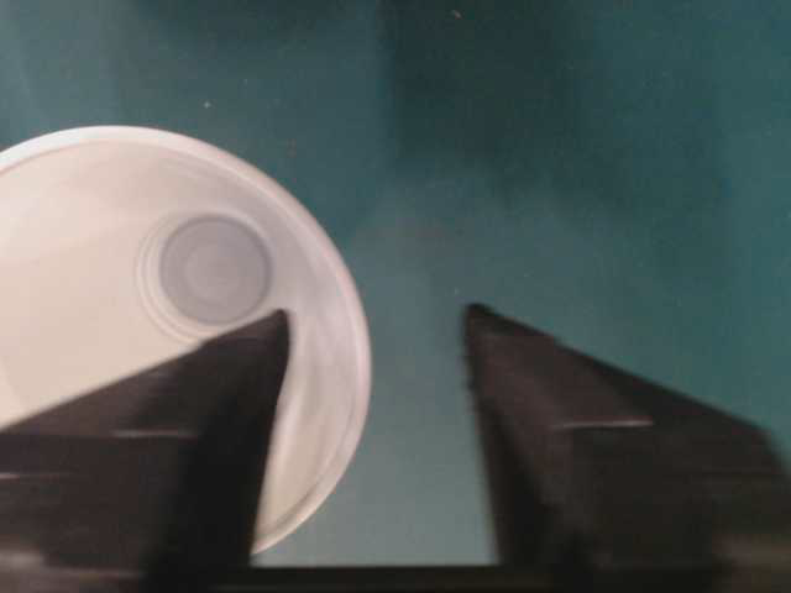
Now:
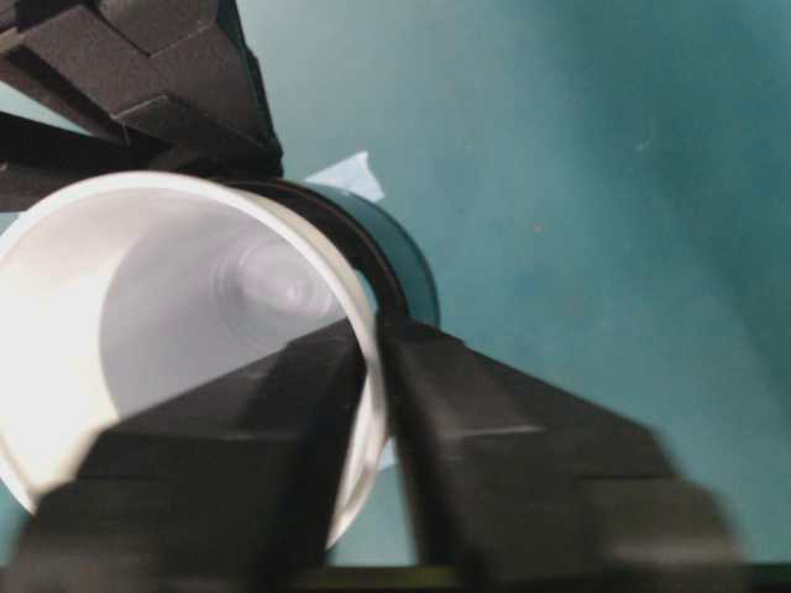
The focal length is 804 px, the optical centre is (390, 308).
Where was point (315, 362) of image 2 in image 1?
on the gripper
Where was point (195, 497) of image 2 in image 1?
on the gripper
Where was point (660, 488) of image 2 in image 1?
on the gripper
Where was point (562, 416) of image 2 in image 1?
on the gripper
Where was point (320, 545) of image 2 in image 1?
on the gripper
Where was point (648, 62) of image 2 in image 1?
out of view
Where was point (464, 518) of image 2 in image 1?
on the gripper
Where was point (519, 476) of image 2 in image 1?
on the gripper
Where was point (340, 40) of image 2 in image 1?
out of view
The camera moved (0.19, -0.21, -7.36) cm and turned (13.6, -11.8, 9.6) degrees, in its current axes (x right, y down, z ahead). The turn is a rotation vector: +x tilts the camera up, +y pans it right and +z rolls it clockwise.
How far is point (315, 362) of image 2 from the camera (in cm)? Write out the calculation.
Match in image 1: it moves with the camera, so can't triangulate
Depth by eye ≈ 11.7 cm
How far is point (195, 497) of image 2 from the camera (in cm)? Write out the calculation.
Match in image 1: it moves with the camera, so can't triangulate
Depth by eye ≈ 7.9 cm
